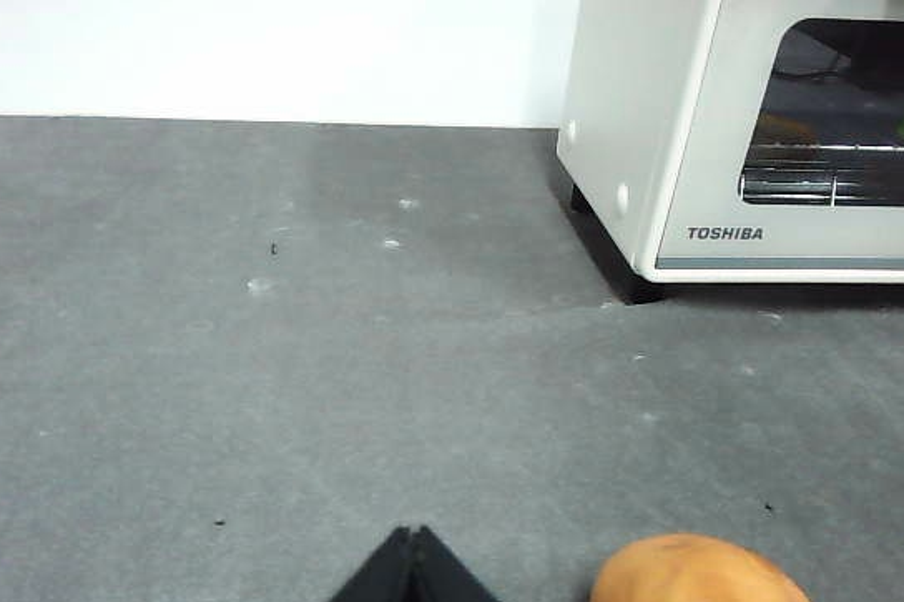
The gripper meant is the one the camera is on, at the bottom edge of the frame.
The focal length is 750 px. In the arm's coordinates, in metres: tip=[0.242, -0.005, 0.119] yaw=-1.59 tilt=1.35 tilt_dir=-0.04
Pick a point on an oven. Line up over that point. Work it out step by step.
Oven: pixel (746, 132)
Where the gripper would land: below the image
Gap right in the image ≈ 0.163 m
Gap up in the image ≈ 0.292 m
Image right, in the arm's axes = (cos(yaw), sin(yaw)) = (cos(-1.59), sin(-1.59)) = (-0.019, -1.000)
Image up, in the arm's axes = (-sin(yaw), cos(yaw)) = (1.000, -0.019)
Move = gap right * image right + gap up * image up = 0.163 * (-0.019, -1.000) + 0.292 * (1.000, -0.019) = (0.289, -0.169) m
Target = tip + move = (0.242, -0.005) + (0.289, -0.169) = (0.531, -0.174) m
Distance to move = sqrt(0.289^2 + (-0.169)^2) = 0.335 m
Lined up already (within 0.02 m)? 0.335 >= 0.02, so no
